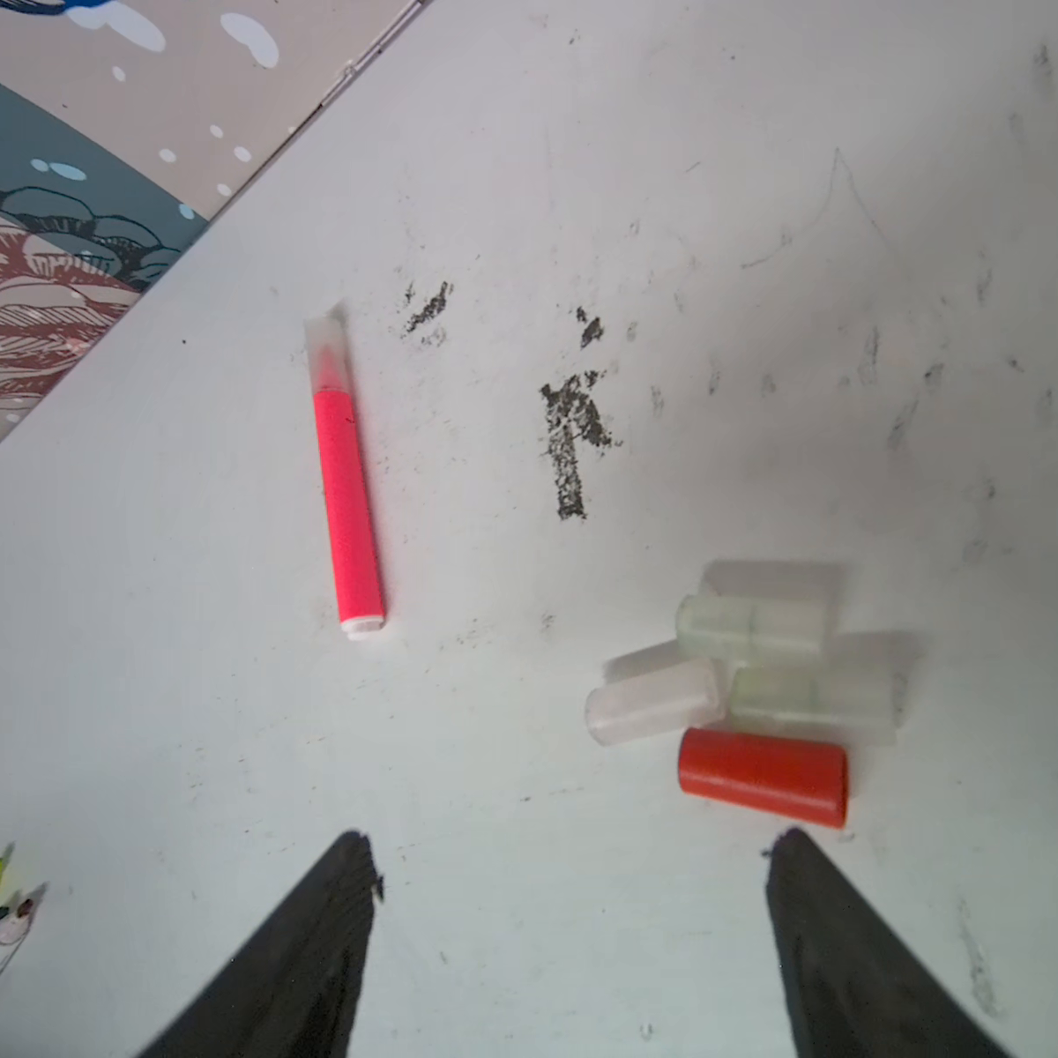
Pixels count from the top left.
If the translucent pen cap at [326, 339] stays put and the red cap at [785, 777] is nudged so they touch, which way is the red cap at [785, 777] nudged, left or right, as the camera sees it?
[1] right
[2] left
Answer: [2]
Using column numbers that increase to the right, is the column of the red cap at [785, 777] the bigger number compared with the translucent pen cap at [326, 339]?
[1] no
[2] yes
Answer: [2]
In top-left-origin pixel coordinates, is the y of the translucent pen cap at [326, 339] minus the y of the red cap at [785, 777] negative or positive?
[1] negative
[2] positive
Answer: [1]
